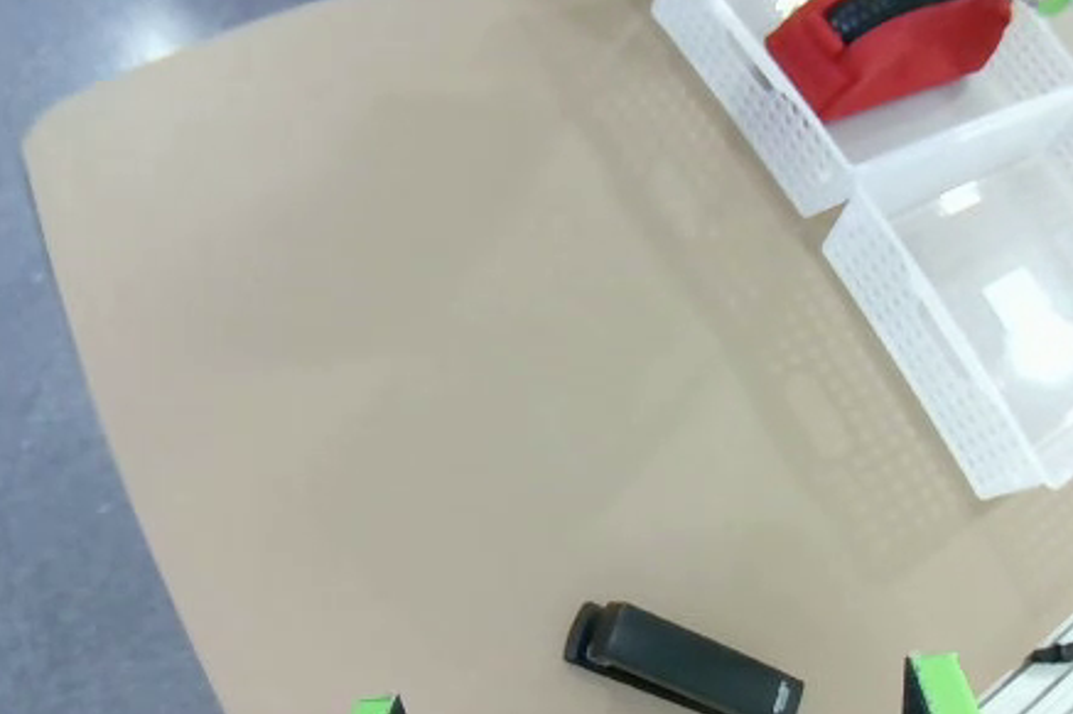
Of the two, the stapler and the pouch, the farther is the pouch.
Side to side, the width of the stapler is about 3 centimetres.
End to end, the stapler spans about 12 centimetres.
